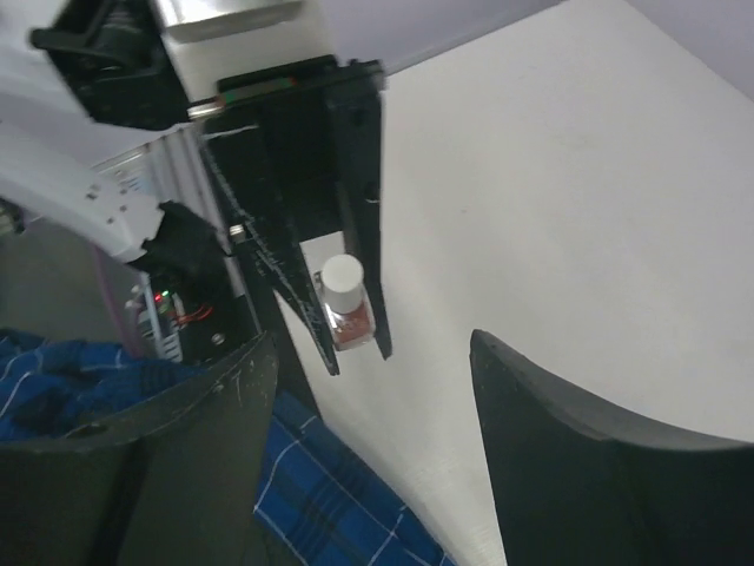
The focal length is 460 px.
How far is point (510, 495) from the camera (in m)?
0.11
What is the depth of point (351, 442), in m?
0.51
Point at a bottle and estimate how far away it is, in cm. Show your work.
Position in the image: (348, 311)
Opposite edges: (323, 306), (366, 297)
Apparent size = √((366 - 323)² + (306 - 297)²) = 44 px
Actual size ≈ 1.9 cm
Depth = focal length × actual size / apparent size = 460 × 1.9 / 44 = 19.9 cm
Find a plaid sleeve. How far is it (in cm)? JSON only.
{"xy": [343, 508], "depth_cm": 42.7}
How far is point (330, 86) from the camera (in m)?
0.17
